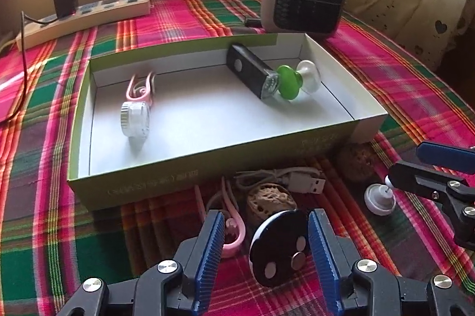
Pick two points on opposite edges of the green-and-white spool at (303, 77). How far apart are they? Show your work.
True size: about 4.0 cm
Edge pixels: (278, 84), (319, 74)
Size in pixels = sqrt((319 - 278)^2 + (84 - 74)^2) = 42 px
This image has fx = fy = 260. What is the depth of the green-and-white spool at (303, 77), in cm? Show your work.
Distance from the camera = focal length * true size / size in pixels = 260 * 4.0 / 42 = 24.8 cm
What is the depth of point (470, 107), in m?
0.333
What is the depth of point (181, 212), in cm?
15.7
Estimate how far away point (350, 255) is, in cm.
8.4
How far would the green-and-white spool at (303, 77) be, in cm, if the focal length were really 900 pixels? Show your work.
Distance from the camera = focal length * true size / size in pixels = 900 * 4.0 / 42 = 85.7 cm
